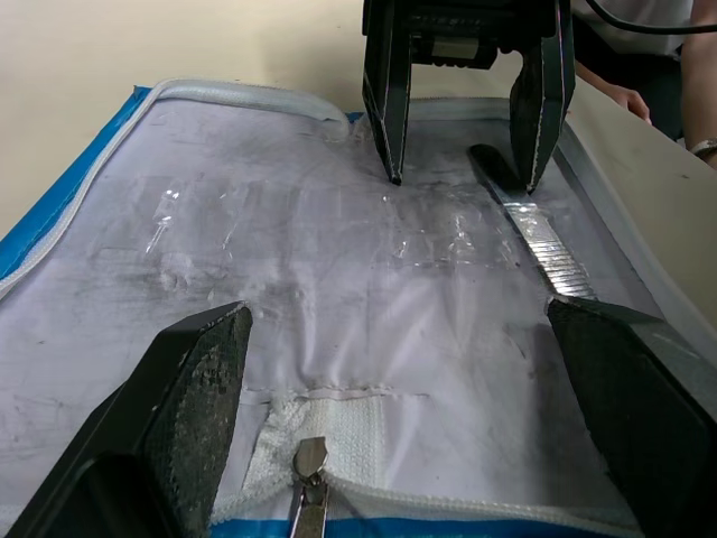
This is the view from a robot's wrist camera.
I need to know which of point (225, 181) and point (31, 268) is farther from the camera.
Answer: point (225, 181)
Point (343, 419) — depth? A rough figure will do.
Answer: 86 millimeters
Give me the range from the camera to point (294, 108). A rough figure will do.
Answer: 175 millimeters
Find the depth of point (333, 475). A rough figure will do.
Answer: 77 millimeters
Find the depth of point (249, 128). A rough figure will do.
Answer: 163 millimeters
Could you estimate how far point (651, 288) is from the camera? A rough figure will do.
Answer: 113 millimeters
